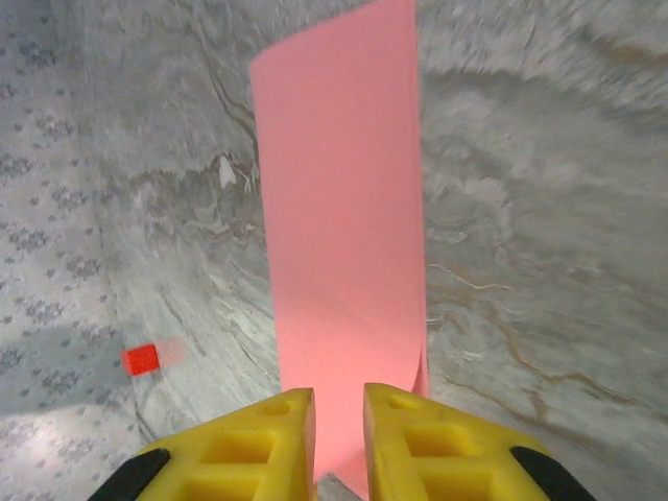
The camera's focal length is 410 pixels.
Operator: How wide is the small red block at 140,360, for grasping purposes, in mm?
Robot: 38 mm.
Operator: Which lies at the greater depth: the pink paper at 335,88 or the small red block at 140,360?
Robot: The small red block.
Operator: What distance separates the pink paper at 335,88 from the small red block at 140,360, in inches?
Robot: 17.0 in.
